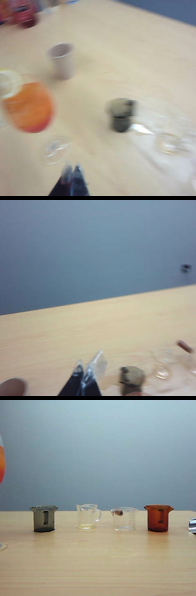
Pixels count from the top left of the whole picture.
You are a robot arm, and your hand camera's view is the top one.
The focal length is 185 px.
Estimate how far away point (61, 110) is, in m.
0.509
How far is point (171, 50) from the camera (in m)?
0.609
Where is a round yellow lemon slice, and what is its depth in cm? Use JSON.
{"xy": [0, 83], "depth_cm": 29.9}
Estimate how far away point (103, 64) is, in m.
0.619
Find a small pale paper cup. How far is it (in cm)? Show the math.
Pixel: (61, 60)
Edges: (60, 43), (61, 79)
Span in pixels = sqrt((61 - 60)^2 + (79 - 43)^2) = 36 px
Physical span: about 10.9 cm
Depth = focal length * physical span / span in pixels = 185 * 10.9 / 36 = 56.0 cm
